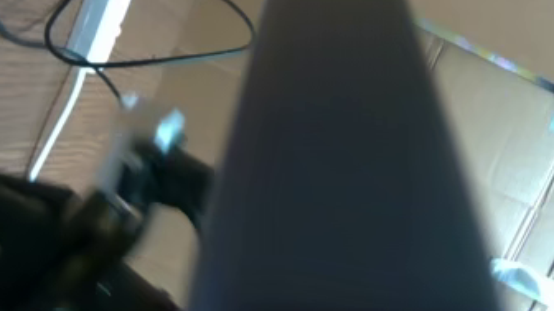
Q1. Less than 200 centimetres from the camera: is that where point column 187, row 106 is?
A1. yes

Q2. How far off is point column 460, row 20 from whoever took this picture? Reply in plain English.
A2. The range from the camera to point column 460, row 20 is 0.875 metres.

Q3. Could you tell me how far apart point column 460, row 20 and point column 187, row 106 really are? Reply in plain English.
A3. Point column 460, row 20 and point column 187, row 106 sit about 0.503 metres from each other.

